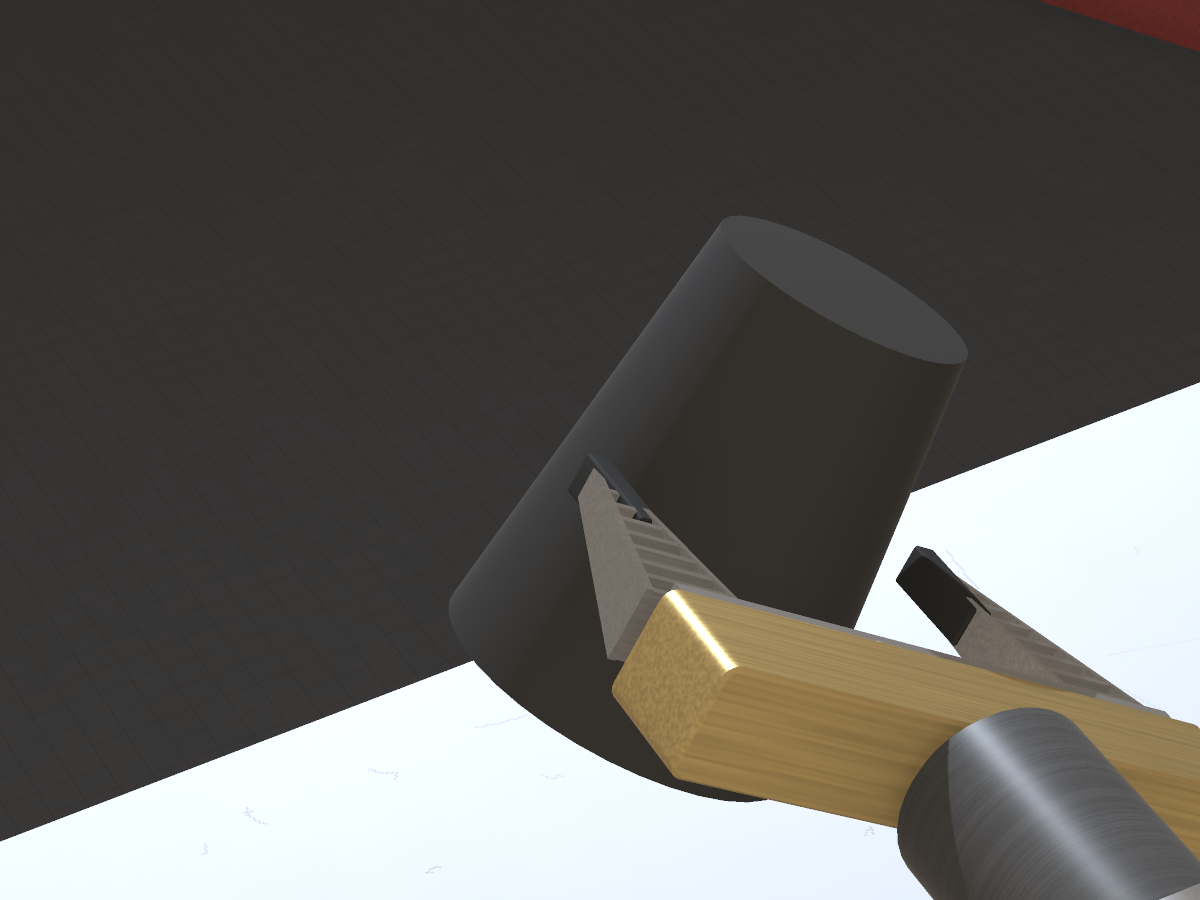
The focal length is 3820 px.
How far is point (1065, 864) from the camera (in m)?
0.685
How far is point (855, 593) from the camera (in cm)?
80.5
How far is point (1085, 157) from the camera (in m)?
2.961
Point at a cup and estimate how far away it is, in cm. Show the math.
Position in the image: (734, 458)
Edges: (572, 428), (873, 581)
Span in pixels = sqrt((873 - 572)^2 + (581 - 428)^2) = 338 px
Real span: about 7.1 cm
Distance from the camera = focal length * real span / span in pixels = 3820 * 7.1 / 338 = 80.2 cm
